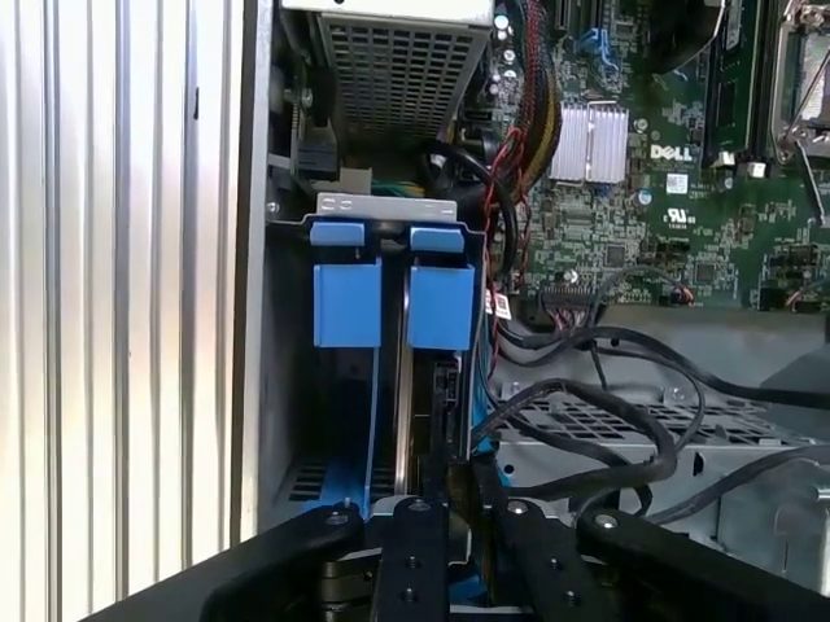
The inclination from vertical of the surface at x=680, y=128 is 86°.
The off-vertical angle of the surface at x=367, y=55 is 0°.
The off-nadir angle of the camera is 7°.
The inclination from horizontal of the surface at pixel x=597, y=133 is 10°.
